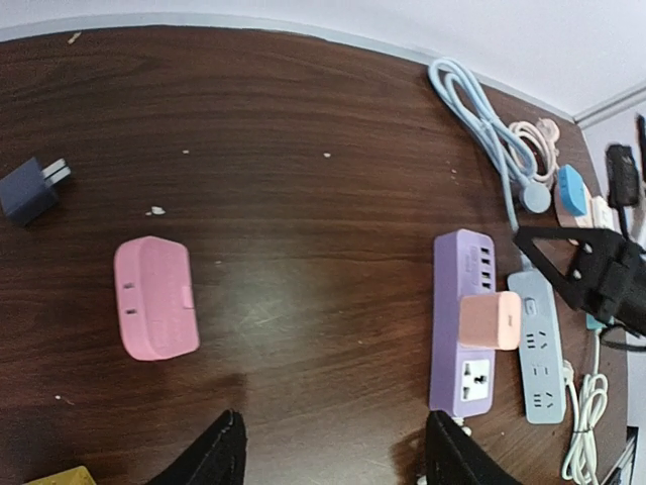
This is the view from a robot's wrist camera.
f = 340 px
> To reach the purple power strip, what x, y, z offset in m should be added to the fingertip position? Axes are the camera's: x right, y down, z forward.
(0.098, -0.027, 0.175)
> Give the vector from the gripper fingertips to the peach plug in m, in the camera frame with x right, y down, z forward.
(0.113, -0.004, 0.131)
> where is the pink adapter relative to the camera? answer as x, y, z in m, using x right, y down, z forward.
(-0.089, 0.023, 0.155)
